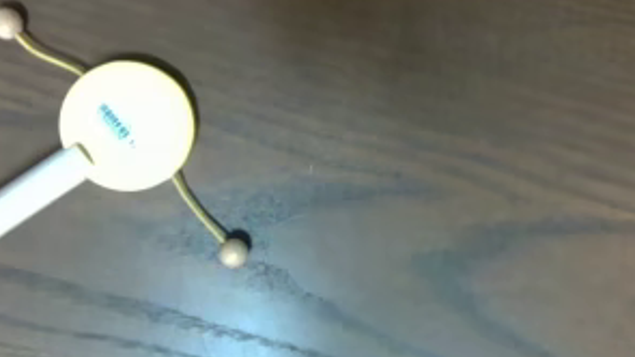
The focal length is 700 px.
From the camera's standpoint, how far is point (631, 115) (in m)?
0.28

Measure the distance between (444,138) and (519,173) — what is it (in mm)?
36

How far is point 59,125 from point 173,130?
4.6cm

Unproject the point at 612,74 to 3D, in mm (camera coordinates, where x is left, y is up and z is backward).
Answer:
(-126, 45, -284)

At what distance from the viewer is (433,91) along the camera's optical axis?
0.940 feet

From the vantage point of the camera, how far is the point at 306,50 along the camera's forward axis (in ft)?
0.94

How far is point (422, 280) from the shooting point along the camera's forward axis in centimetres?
29.6

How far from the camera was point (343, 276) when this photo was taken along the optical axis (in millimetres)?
296

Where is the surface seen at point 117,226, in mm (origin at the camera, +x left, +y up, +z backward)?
(79, -20, -296)

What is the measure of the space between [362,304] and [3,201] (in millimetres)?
145

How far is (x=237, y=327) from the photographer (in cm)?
30.0

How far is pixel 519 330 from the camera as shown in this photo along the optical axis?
0.30m

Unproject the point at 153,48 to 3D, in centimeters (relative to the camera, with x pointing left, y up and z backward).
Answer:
(6.3, 5.1, -28.7)

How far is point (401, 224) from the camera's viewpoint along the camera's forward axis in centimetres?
29.3

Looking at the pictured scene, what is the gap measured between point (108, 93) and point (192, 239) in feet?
0.22

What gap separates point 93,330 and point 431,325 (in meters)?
0.14

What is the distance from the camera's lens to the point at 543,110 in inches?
11.27

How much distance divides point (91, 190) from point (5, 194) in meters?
0.03
